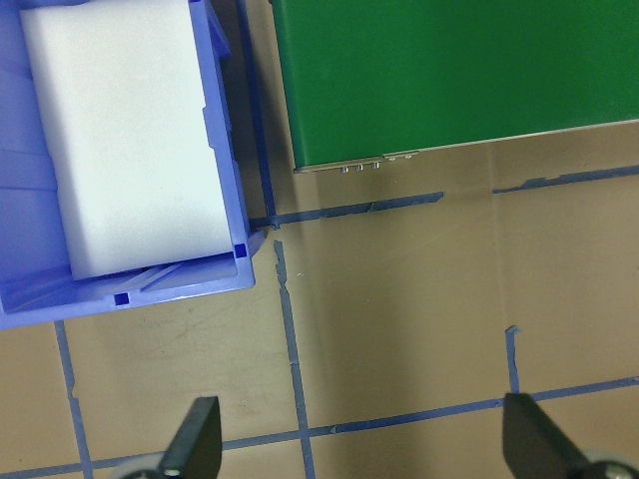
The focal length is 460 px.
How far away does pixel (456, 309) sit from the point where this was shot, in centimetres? 50.4 cm
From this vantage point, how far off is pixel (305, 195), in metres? 0.488 m
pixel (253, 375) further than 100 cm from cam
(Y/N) N
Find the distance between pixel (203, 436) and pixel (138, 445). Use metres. 0.460 m
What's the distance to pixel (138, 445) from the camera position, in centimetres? 50.9 cm
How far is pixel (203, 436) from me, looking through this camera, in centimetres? 12.1 cm
